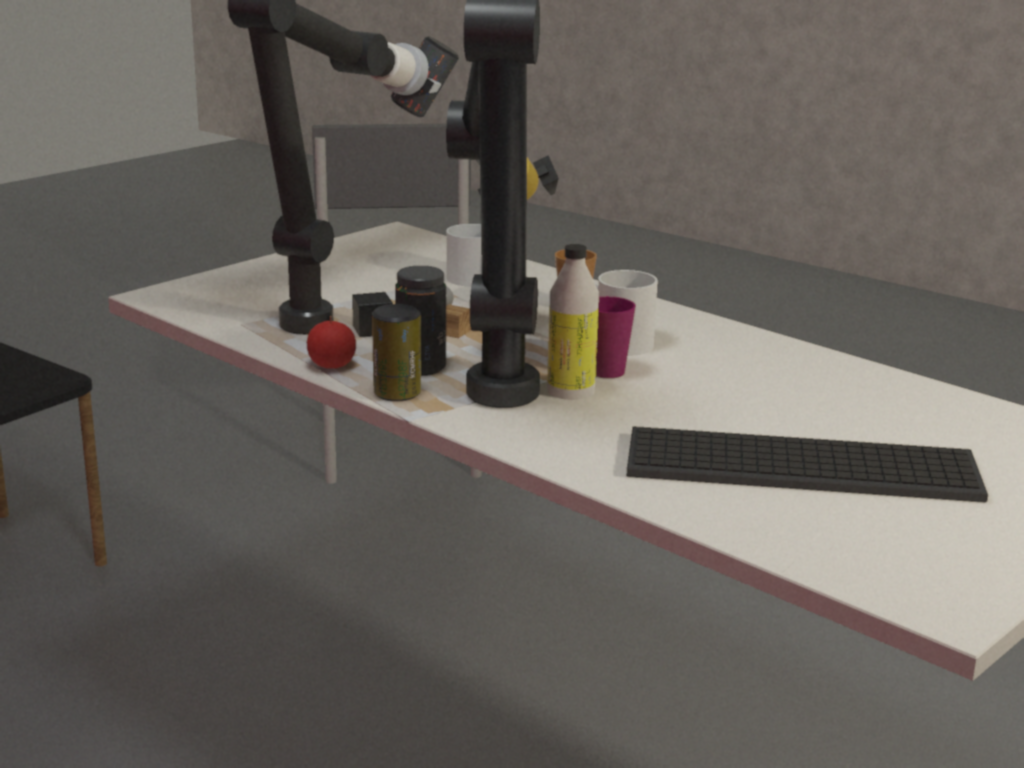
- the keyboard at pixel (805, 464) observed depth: 1.83 m
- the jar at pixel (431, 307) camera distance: 2.08 m
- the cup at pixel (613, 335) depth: 2.09 m
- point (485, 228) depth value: 1.93 m
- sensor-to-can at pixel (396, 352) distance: 2.00 m
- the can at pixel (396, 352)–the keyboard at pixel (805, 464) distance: 0.57 m
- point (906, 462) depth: 1.84 m
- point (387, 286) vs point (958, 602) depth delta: 0.93 m
